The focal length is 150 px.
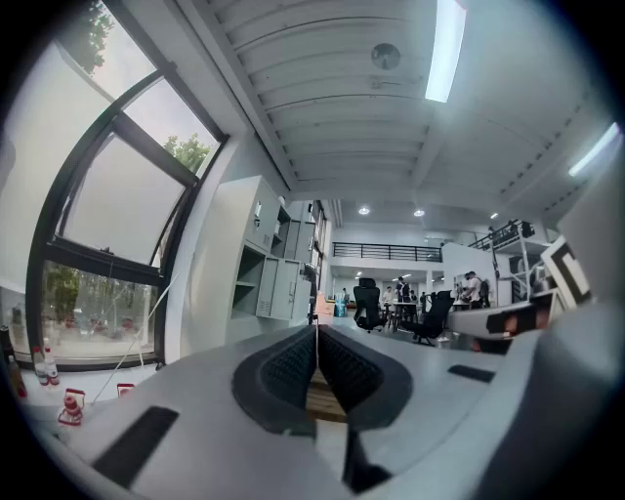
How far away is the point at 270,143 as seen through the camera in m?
1.469

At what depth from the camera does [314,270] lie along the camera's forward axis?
348.9 cm

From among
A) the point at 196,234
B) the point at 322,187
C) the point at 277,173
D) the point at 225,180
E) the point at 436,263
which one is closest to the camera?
the point at 196,234

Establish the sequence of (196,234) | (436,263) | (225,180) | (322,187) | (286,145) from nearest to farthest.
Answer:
1. (196,234)
2. (225,180)
3. (286,145)
4. (322,187)
5. (436,263)

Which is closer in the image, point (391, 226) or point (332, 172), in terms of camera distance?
point (332, 172)

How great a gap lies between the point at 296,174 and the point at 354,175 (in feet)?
3.006

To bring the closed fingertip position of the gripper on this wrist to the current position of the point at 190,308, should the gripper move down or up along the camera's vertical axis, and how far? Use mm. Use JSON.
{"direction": "down", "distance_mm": 302}

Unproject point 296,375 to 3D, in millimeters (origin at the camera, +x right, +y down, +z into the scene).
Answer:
(-12, 77, 75)

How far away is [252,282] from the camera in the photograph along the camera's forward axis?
3.299 ft

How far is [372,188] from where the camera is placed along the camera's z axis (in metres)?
2.031

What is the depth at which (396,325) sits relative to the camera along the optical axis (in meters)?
3.305

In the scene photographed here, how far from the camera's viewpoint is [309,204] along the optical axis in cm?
341.8

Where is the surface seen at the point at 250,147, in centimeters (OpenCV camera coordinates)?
(-68.1, -109.4, 129.5)

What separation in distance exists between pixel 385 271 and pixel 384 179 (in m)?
4.763

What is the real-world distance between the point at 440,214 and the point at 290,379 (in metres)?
6.793

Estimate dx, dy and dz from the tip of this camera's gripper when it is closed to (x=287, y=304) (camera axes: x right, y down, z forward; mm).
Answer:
(-196, 310, 859)

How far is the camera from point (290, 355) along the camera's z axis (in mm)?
72

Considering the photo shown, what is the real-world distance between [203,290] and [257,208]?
60.1cm

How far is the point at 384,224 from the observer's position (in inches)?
244.36

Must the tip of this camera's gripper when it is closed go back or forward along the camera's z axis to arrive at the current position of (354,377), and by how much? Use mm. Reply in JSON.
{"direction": "back", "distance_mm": 46}

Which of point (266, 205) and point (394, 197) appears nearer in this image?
point (266, 205)

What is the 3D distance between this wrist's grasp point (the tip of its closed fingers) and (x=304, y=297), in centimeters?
174.6

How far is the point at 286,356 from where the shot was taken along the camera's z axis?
69 mm

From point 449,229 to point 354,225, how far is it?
4300 mm

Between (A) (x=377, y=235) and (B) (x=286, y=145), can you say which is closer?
(B) (x=286, y=145)

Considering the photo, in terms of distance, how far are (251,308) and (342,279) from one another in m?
5.798

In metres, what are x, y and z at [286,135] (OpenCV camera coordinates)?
(-0.355, -1.454, 1.545)
